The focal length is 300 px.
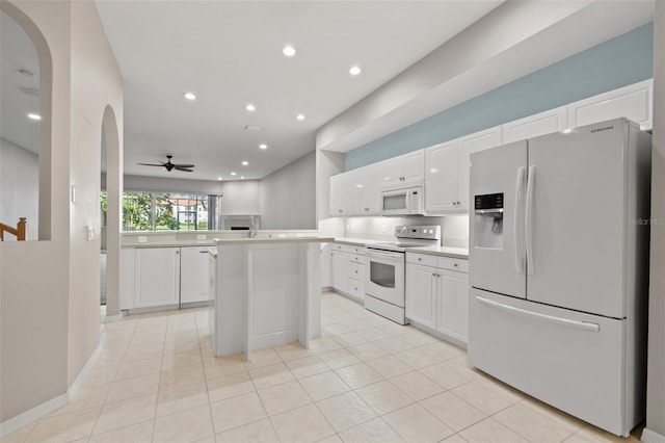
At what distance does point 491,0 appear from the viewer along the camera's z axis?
7.80 ft

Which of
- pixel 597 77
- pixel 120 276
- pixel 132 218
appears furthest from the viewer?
pixel 132 218

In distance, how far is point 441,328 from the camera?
3.02 metres

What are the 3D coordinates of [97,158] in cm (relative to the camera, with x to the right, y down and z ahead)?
(-211, -56, 269)

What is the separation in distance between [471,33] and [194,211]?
1119cm

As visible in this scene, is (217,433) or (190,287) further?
(190,287)

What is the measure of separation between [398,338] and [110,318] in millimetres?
3407

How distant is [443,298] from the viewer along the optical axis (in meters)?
2.99

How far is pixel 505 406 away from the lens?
199cm

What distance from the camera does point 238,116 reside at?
4969mm

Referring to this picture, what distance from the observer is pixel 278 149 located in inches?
283

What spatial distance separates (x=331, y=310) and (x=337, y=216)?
2020mm

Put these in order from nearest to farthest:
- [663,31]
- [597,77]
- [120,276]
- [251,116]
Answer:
[663,31] < [597,77] < [120,276] < [251,116]

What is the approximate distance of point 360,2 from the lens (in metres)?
2.42

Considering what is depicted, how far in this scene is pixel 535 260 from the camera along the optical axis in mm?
2018

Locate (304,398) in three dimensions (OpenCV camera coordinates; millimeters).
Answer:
(-187, 1205, 2039)

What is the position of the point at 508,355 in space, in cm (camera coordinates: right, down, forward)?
(128, 97, 218)

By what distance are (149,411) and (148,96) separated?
3.96m

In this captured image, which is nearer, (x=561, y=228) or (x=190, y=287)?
(x=561, y=228)

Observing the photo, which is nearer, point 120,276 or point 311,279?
point 311,279

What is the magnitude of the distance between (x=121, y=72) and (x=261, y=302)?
315 centimetres

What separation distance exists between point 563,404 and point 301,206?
22.5 ft

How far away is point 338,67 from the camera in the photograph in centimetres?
338
